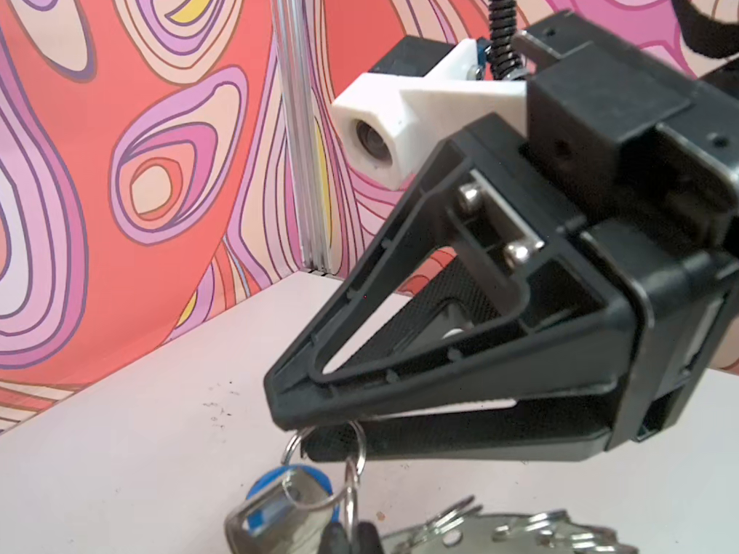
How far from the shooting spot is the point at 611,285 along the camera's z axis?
0.317ft

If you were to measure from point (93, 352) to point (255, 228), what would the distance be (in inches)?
11.40

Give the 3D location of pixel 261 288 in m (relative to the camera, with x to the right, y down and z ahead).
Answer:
(-0.180, 0.018, 0.799)

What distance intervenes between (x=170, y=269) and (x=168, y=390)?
7.35 inches

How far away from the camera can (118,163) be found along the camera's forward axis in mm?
584

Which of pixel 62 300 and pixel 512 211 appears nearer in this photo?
pixel 512 211

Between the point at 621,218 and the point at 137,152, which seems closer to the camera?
the point at 621,218

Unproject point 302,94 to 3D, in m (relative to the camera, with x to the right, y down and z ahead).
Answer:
(-0.108, -0.270, 0.768)

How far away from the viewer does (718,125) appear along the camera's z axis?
9.3 cm

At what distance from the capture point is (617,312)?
93 mm

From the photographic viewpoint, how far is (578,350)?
0.097m

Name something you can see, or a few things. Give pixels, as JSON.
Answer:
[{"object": "blue tag", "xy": [274, 480]}]

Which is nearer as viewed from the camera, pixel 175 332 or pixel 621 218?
pixel 621 218

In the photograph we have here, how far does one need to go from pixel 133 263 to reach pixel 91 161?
0.127 metres

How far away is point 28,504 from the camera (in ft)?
1.313

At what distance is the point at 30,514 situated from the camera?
1.284 feet

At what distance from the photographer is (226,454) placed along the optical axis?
43.8cm

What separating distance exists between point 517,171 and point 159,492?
400 millimetres
